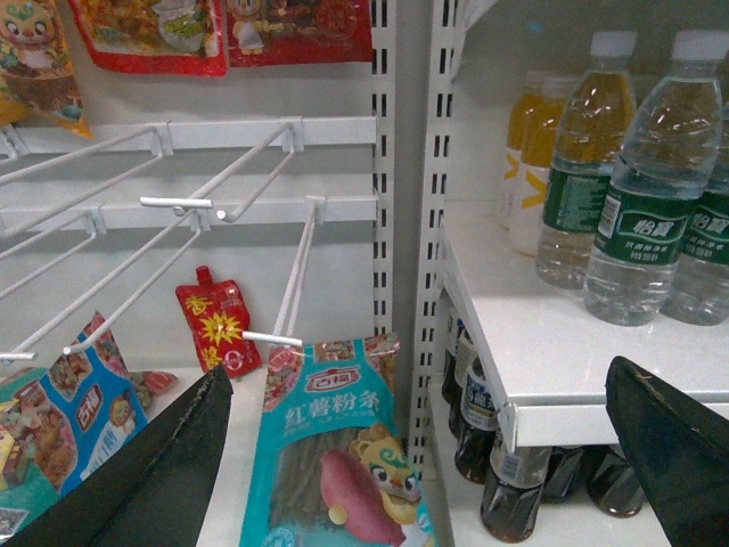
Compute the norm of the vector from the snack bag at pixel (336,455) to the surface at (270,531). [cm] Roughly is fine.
10 centimetres.
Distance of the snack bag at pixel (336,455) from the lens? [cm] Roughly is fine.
51 centimetres.
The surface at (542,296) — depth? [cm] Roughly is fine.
44 centimetres.
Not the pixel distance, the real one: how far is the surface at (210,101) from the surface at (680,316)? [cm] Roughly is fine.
52 centimetres.
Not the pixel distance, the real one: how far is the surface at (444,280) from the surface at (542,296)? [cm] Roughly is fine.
16 centimetres.
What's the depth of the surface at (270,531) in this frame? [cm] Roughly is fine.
45 centimetres.
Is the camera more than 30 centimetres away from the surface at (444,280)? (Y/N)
Y.
